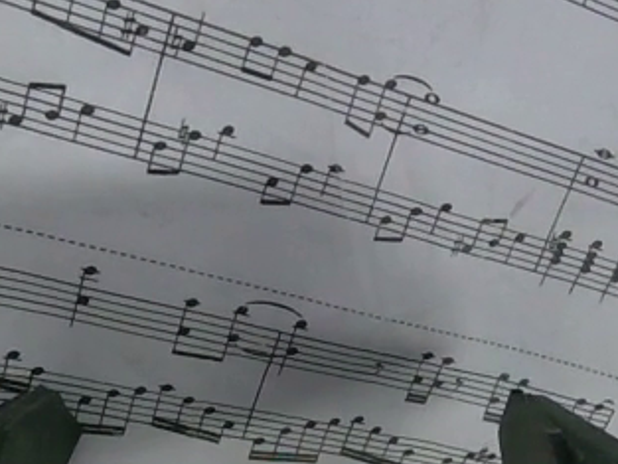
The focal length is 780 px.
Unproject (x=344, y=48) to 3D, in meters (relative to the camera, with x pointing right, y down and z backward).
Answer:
(0.007, -0.033, -0.146)

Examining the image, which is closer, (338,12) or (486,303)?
(338,12)

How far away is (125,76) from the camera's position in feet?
0.452

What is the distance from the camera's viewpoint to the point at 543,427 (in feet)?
0.412

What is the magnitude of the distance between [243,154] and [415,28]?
0.130 ft

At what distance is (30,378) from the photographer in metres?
0.147

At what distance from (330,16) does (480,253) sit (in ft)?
0.189

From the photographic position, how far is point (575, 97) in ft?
0.525

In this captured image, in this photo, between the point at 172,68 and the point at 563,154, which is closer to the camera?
the point at 172,68

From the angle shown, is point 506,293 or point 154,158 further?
point 506,293

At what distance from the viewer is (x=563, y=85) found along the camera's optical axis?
15.9 centimetres

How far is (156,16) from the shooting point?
13.7cm

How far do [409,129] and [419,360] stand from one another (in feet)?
0.164

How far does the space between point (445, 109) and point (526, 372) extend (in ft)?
0.211

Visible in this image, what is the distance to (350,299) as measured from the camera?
159mm

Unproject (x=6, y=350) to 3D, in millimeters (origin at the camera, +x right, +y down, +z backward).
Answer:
(-57, 22, -145)

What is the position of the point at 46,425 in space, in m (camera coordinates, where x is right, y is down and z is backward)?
(-0.048, 0.035, -0.139)

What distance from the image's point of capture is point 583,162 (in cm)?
16.5

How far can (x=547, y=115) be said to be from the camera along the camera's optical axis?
0.523 ft

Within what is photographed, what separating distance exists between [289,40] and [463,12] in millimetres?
34

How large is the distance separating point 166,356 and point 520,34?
9.3 centimetres
